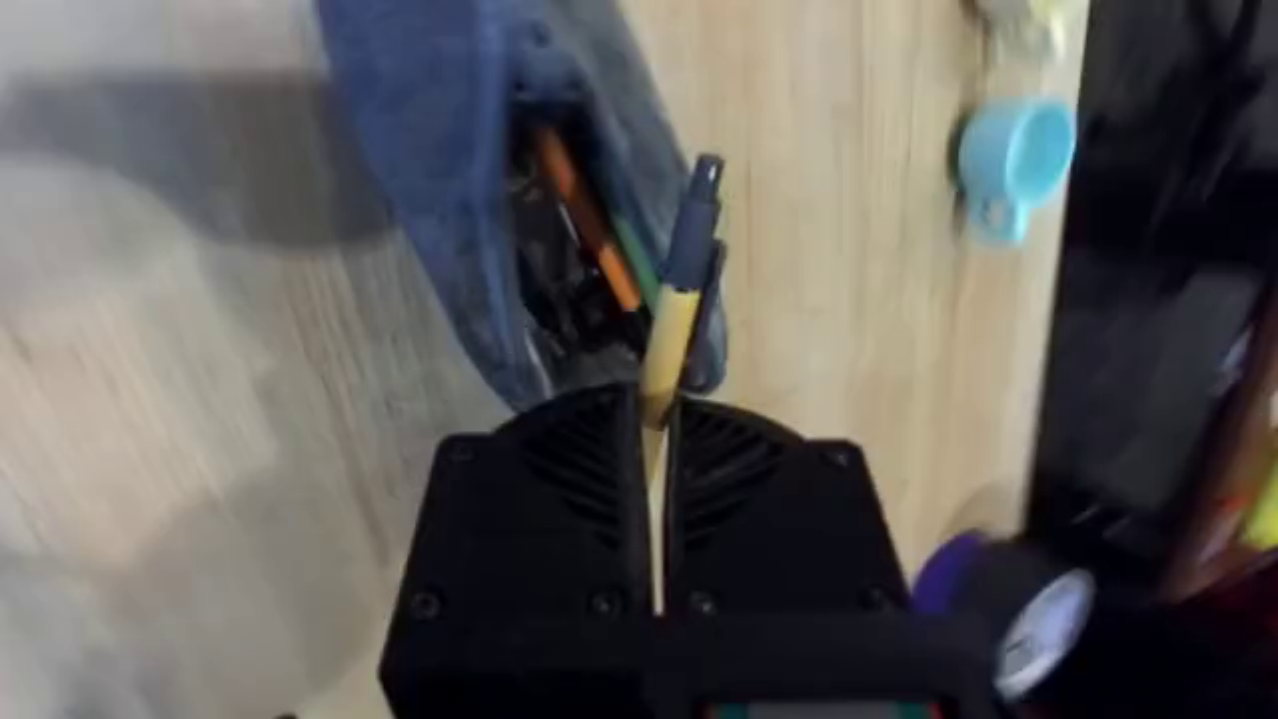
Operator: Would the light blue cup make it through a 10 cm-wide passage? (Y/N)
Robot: Y
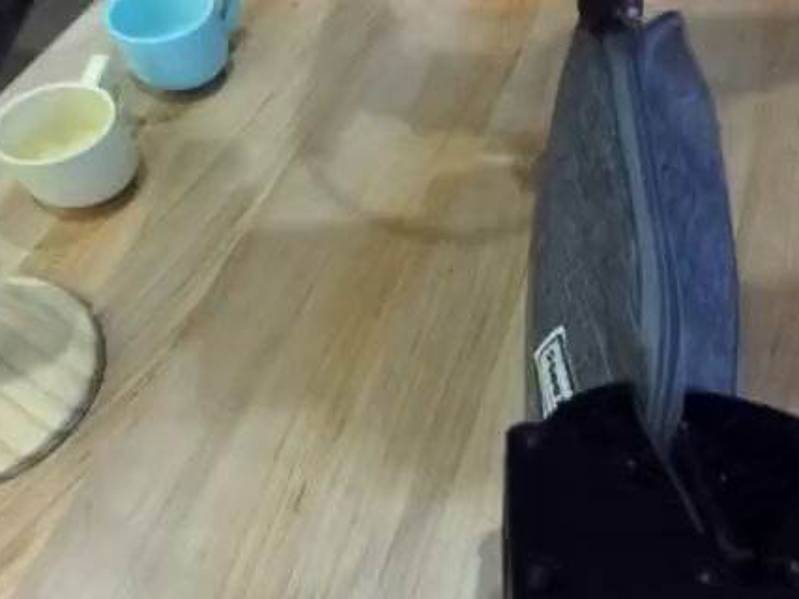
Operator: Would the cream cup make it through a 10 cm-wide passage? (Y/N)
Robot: Y
